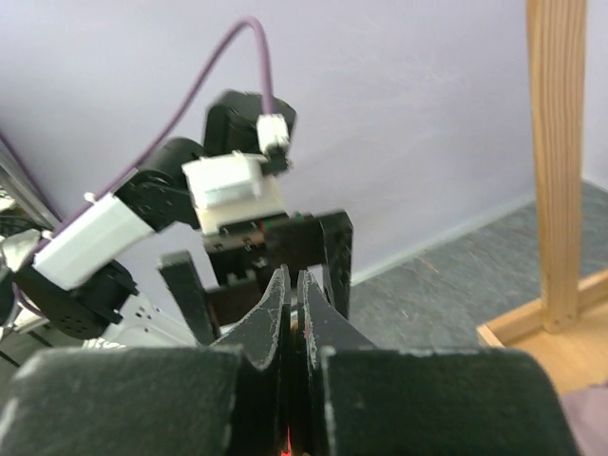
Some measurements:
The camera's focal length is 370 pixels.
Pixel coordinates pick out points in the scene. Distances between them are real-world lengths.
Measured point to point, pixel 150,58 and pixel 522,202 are 79.6 centimetres apart.
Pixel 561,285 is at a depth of 50.3 centimetres.
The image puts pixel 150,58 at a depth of 60.6 centimetres.
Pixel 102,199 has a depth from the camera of 36.2 centimetres.
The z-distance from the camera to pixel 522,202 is 81.1 centimetres.
